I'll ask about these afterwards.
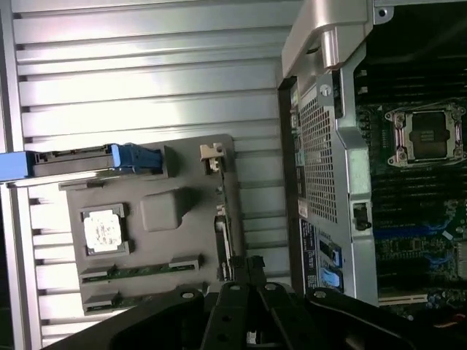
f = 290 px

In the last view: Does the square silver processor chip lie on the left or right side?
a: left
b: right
a
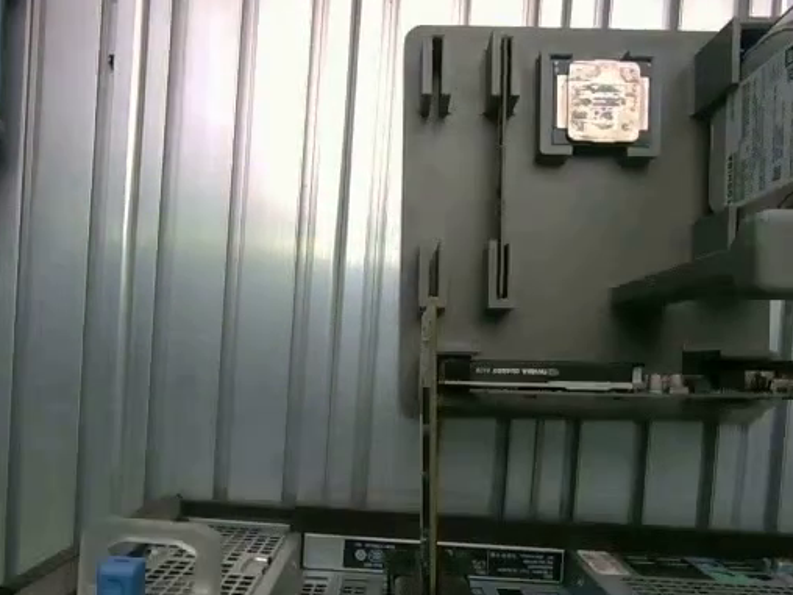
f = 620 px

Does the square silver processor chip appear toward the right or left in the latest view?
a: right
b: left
a
